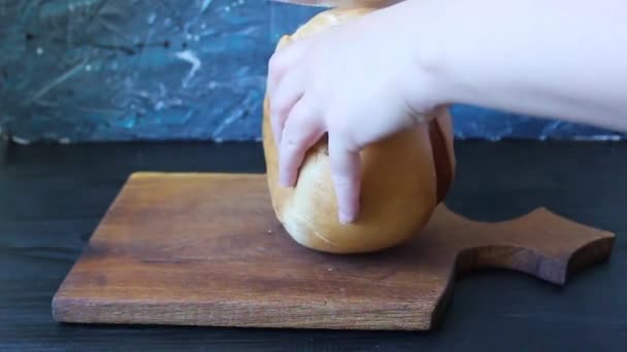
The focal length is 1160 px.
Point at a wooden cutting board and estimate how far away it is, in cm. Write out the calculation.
Pixel: (284, 276)
Edges: (73, 268), (609, 251)
Size in pixels = √((609 - 73)² + (268 - 251)²) = 536 px
Physical size ≈ 38.8 cm
Distance = focal length · physical size / size in pixels = 1160 · 38.8 / 536 = 84.0 cm
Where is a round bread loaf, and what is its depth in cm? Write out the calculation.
Pixel: (384, 179)
Edges: (270, 187), (454, 169)
Size in pixels = √((454 - 270)² + (187 - 169)²) = 185 px
Physical size ≈ 13.0 cm
Distance = focal length · physical size / size in pixels = 1160 · 13.0 / 185 = 81.5 cm
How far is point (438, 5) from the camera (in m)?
0.678
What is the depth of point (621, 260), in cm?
88.4
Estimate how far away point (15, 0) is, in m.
1.143
